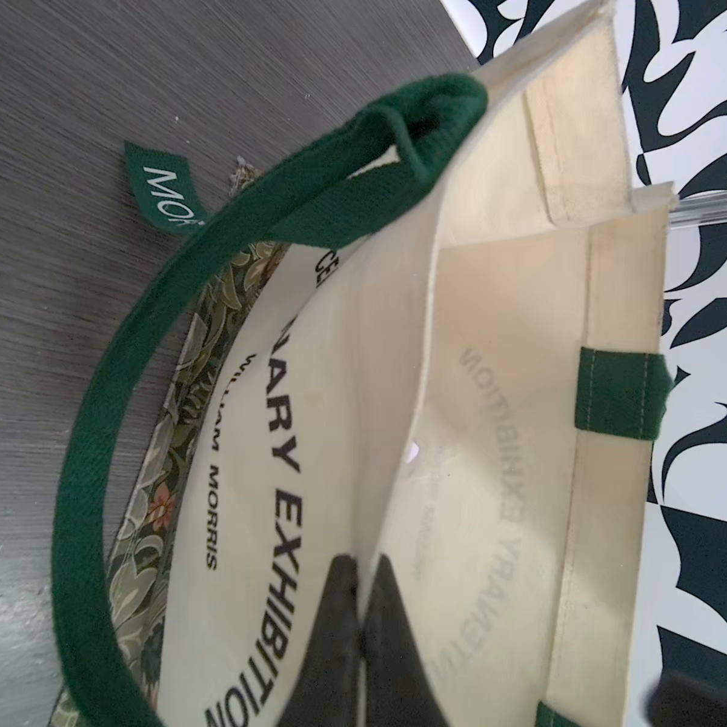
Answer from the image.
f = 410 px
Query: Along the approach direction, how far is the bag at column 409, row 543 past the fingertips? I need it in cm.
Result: approx. 10.1 centimeters
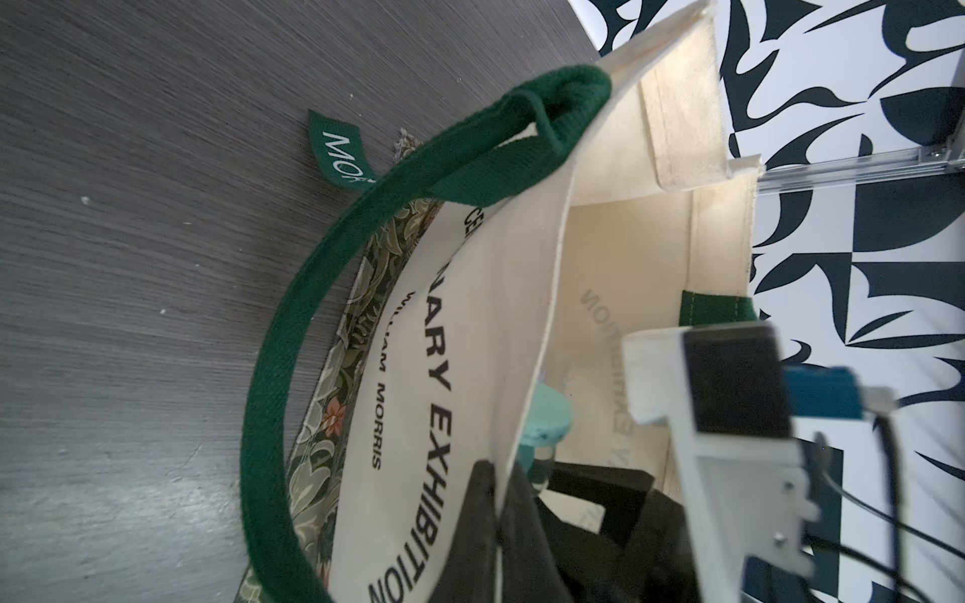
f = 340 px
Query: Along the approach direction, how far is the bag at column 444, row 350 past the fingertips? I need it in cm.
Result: approx. 2.7 centimeters
